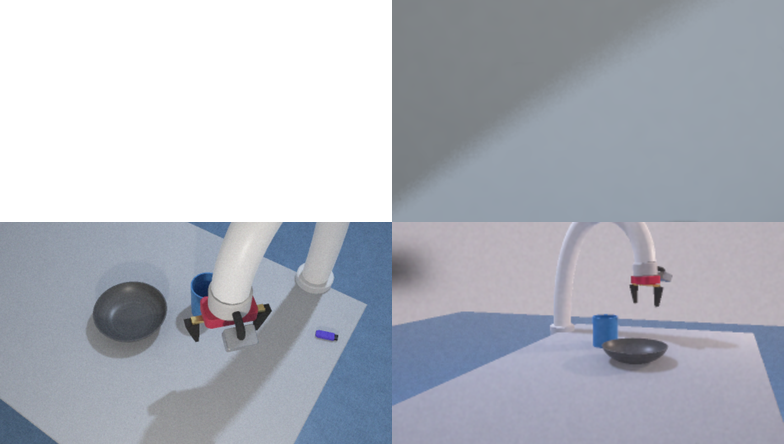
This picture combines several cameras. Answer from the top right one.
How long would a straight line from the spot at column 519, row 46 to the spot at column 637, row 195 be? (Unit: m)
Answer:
Around 0.10m, point to point.
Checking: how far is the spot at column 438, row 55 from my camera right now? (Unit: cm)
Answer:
Somewhere near 19cm.
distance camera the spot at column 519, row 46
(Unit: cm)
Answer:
About 19cm from the camera.
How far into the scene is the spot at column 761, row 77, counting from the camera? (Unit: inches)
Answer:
7in from the camera.
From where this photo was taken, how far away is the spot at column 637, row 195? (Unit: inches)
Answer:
Depth: 8in.
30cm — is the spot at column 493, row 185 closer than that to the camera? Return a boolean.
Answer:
True
